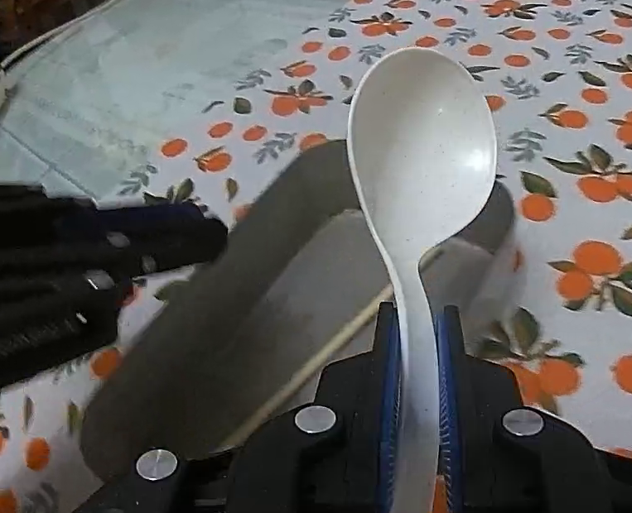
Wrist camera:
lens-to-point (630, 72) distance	33.8 centimetres.
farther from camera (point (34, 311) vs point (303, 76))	Point (303, 76).
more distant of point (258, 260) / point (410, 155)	Point (258, 260).
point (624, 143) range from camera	29.1 centimetres.
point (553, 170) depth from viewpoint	29.3 centimetres.
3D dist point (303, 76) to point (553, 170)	23.8 centimetres.
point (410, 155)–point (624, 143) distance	22.9 centimetres.
